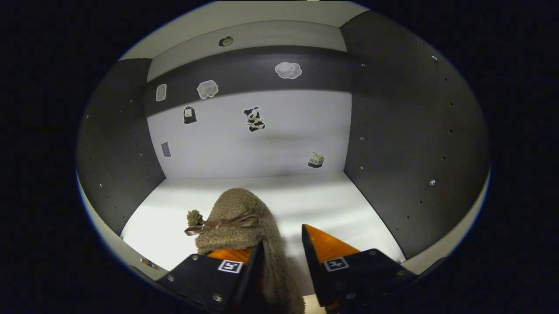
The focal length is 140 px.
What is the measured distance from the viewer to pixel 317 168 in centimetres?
32.4

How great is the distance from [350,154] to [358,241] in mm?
212

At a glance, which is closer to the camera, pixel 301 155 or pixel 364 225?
pixel 364 225

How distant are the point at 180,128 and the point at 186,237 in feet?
0.849

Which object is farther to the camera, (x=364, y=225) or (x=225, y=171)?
(x=225, y=171)

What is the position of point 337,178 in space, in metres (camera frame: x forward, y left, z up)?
(0.307, -0.136, -0.049)

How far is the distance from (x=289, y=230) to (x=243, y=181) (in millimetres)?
176

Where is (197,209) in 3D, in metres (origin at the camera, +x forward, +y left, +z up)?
(0.219, 0.162, -0.108)

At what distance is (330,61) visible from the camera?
0.654 feet

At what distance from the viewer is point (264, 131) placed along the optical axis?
0.276 meters

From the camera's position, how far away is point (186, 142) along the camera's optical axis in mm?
271

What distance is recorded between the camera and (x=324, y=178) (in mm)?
314

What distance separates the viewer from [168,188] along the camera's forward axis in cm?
28.2

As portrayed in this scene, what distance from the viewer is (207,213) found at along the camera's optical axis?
21.2cm

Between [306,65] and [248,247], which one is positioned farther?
[306,65]

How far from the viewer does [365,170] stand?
0.229 metres

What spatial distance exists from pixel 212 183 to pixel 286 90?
289 mm
